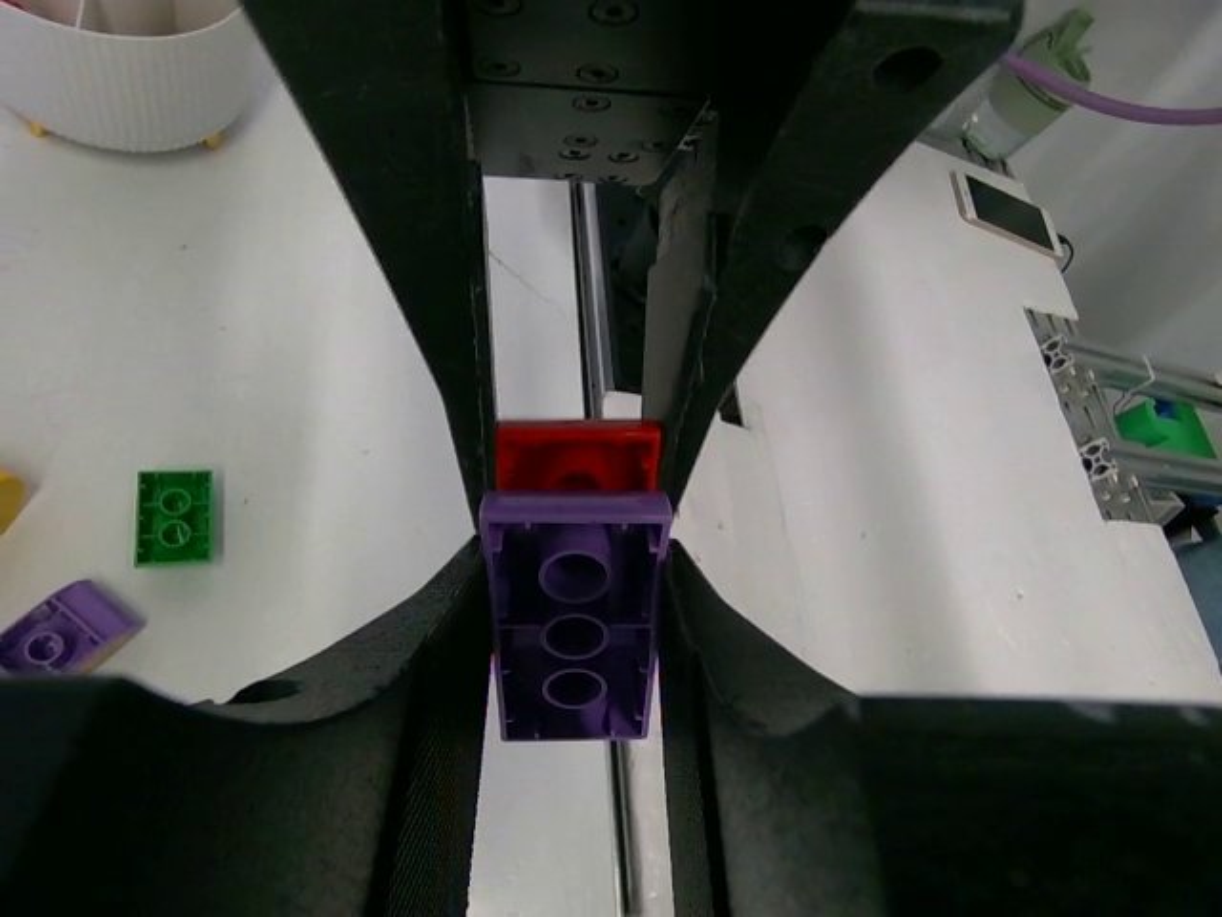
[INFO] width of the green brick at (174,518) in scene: 3.5 centimetres
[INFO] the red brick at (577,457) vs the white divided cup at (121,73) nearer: the red brick
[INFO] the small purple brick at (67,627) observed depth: 31.6 centimetres
